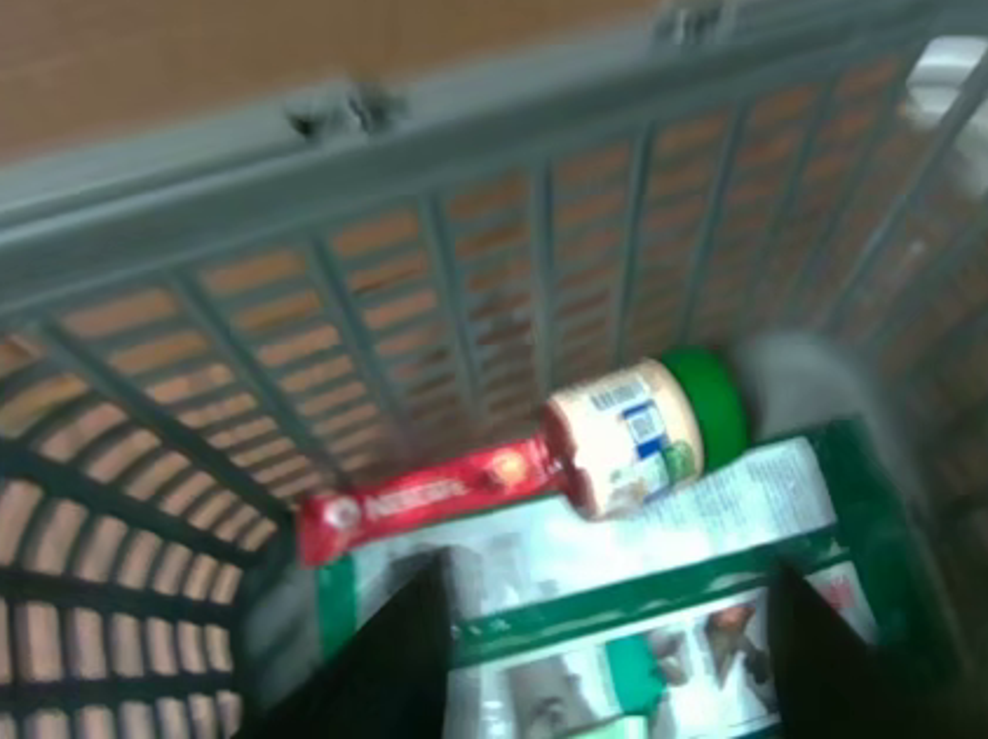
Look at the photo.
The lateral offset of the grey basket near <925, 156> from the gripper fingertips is 13.3 cm right.
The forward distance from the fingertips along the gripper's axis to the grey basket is 24.7 cm.
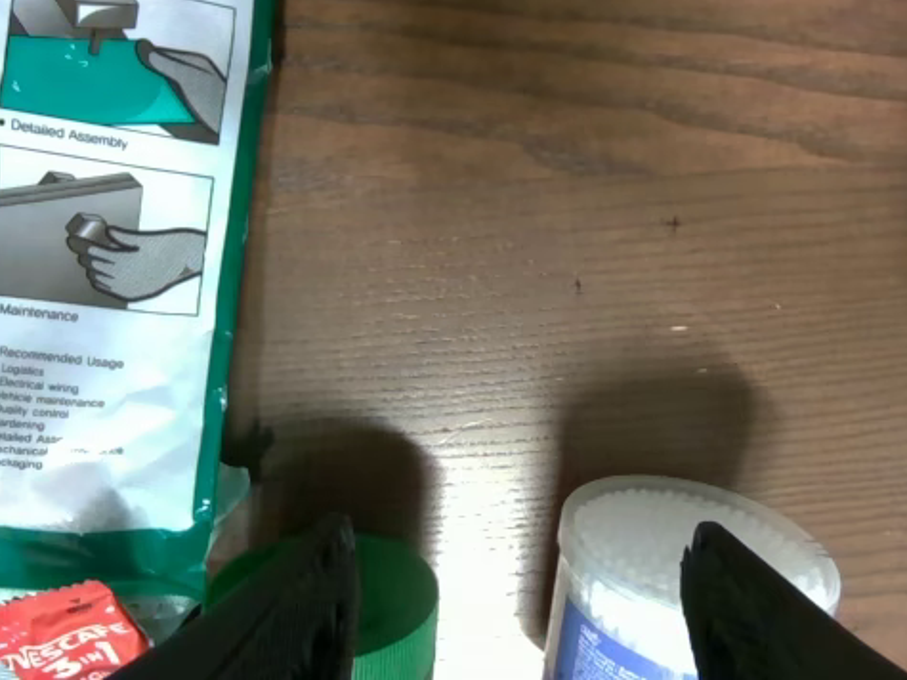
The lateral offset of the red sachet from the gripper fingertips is 12.1 cm left.
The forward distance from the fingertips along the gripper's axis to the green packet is 10.0 cm.
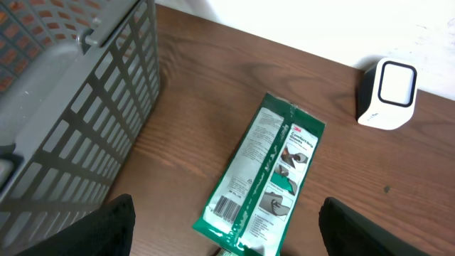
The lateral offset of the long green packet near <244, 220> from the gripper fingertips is 2.4 cm right.
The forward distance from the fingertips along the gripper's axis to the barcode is 19.9 cm.
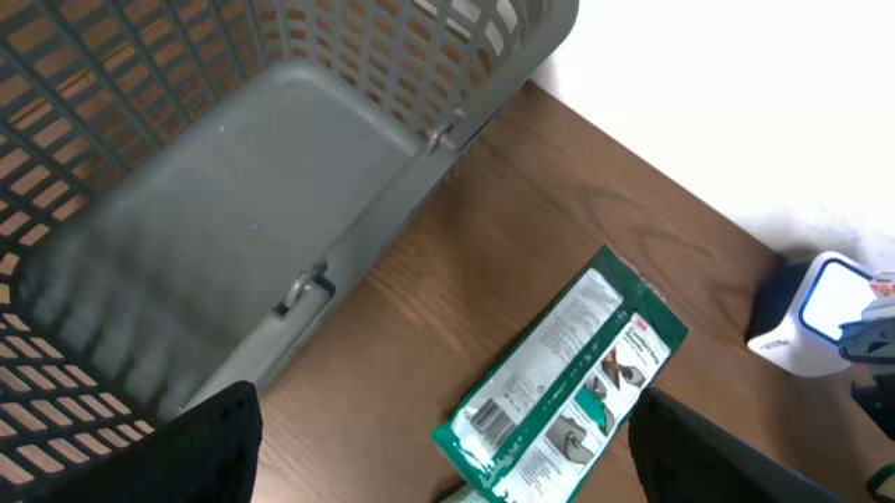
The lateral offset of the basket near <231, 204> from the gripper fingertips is 22.6 cm left.
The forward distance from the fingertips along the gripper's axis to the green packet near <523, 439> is 23.2 cm.
